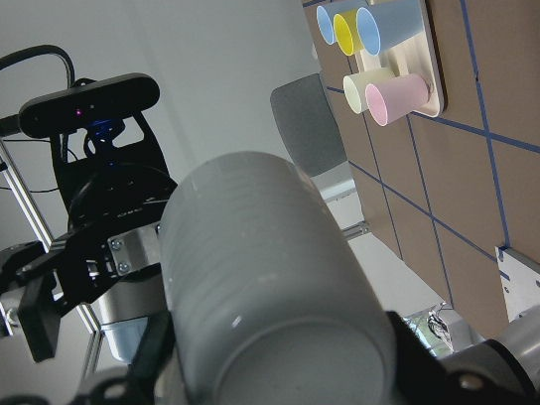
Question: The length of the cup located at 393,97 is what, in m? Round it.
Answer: Roughly 0.10m at its longest.

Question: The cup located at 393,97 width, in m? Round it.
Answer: I'd put it at 0.06m.

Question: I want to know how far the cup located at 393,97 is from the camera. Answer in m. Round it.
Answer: Somewhere near 0.76m.

